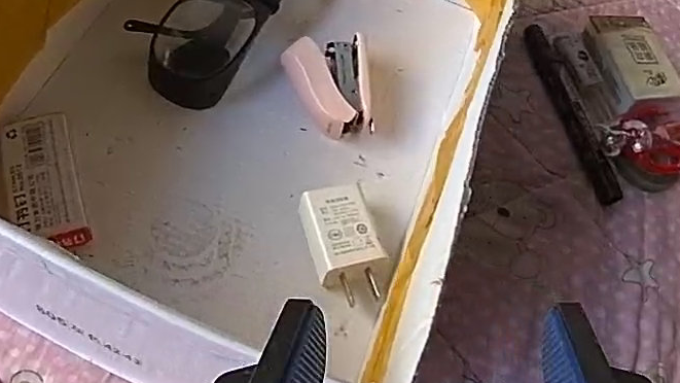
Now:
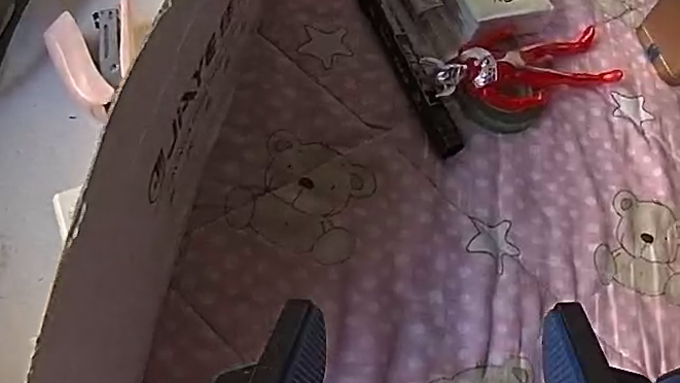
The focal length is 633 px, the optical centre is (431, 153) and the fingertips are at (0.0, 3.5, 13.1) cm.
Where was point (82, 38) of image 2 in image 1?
[324, 64]
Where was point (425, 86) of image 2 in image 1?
[596, 147]
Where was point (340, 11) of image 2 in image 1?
[523, 76]
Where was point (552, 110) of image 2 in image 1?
out of view
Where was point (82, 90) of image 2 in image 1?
[326, 108]
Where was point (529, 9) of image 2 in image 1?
[670, 94]
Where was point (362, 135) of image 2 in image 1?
[545, 179]
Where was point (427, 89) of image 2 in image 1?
[598, 148]
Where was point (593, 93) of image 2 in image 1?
out of view
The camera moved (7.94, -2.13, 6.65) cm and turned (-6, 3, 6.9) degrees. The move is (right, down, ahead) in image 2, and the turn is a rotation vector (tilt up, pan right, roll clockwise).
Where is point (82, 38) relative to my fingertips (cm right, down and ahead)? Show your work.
In image 1: (324, 64)
Lens distortion: too large to triangulate
Estimated depth ≈ 25.6 cm
Right of the camera ≈ -16.1 cm
Down from the camera ≈ -5.3 cm
Offset = (right, down, depth) − fingertips = (-16.1, -5.3, 25.6) − (0.0, 3.5, 13.1) = (-16.1, -8.8, 12.5) cm
Would the fingertips close on that exact spot? no
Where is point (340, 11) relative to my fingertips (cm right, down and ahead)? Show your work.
In image 1: (523, 76)
Lens distortion: small
Corrected for the turn = (523, 76) rotated by (6, -3, -6.9) degrees = (477, 0)
Disparity in x = 477 − 340 = 137 px
Pixels from centre = 477 − 431 = 46 px
Depth = (focal length × move right − pixels from centre × move ahead) / disparity = (633 × 7.94 − 46 × 6.65) / 137 = (5026.02 − 305.9) / 137 = 4720.12 / 137 = 34.5 cm
Right of the camera ≈ -5.1 cm
Down from the camera ≈ -7.9 cm
Offset = (right, down, depth) − fingertips = (-5.1, -7.9, 34.5) − (0.0, 3.5, 13.1) = (-5.1, -11.4, 21.4) cm
Would the fingertips close on that exact spot? no
